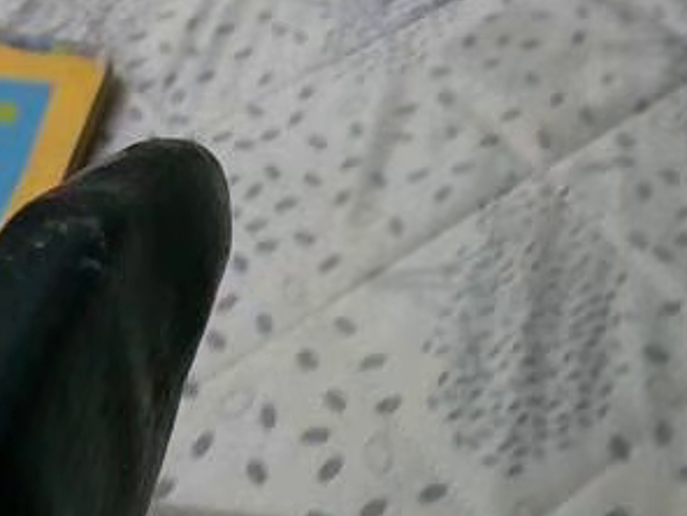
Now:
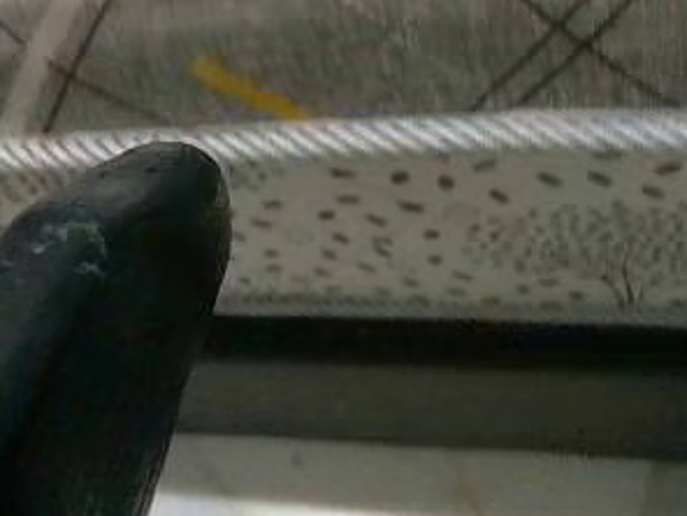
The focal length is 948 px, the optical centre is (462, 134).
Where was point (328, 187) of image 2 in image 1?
out of view
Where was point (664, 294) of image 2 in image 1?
out of view
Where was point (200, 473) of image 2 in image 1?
out of view
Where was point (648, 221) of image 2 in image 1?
out of view
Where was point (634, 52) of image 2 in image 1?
out of view
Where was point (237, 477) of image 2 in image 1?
out of view
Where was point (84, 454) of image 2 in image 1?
on the gripper
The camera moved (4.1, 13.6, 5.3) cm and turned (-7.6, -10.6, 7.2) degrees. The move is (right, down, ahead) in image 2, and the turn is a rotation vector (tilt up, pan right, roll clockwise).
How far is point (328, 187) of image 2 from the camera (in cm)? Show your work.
Match in image 1: out of view, so can't triangulate
Depth ≈ 27.7 cm
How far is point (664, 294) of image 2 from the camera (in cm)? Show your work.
Match in image 1: out of view, so can't triangulate
Depth ≈ 32.0 cm
